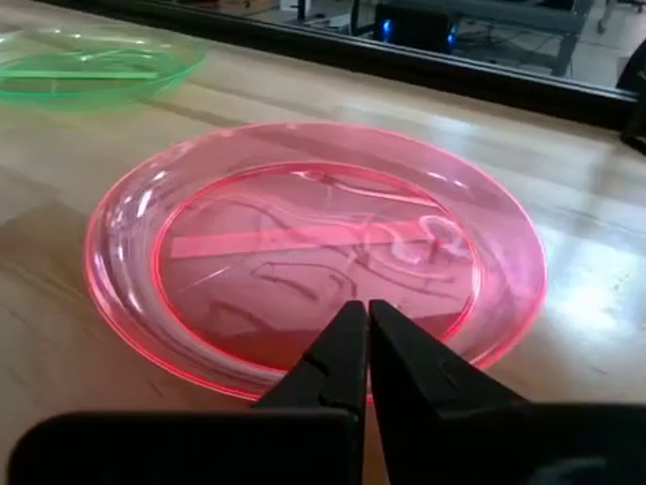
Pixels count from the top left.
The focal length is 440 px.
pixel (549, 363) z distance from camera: 0.127 meters
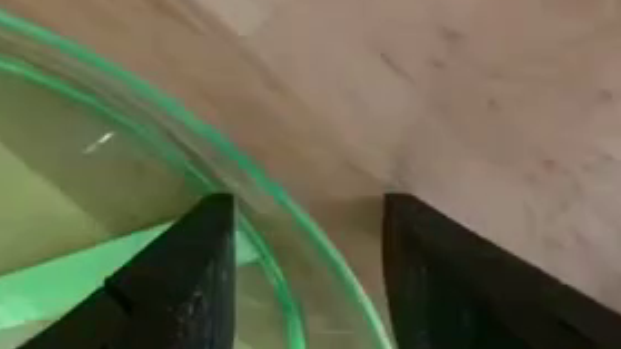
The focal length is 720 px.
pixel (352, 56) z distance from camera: 0.092 meters
